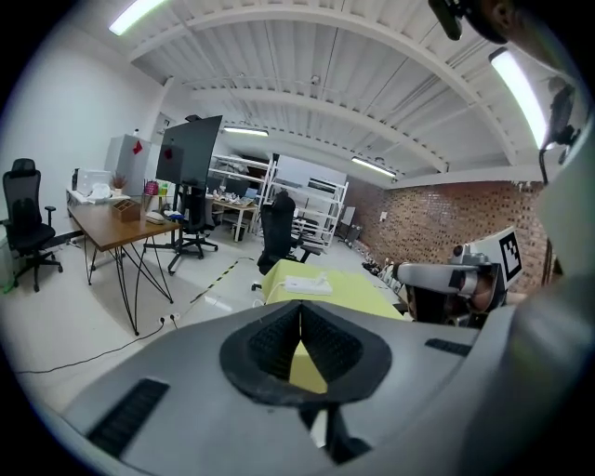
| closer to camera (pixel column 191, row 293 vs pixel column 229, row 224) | pixel column 191, row 293 |
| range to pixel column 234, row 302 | 4 feet |
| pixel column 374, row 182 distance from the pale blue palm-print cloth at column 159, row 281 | no pale blue palm-print cloth in this image |
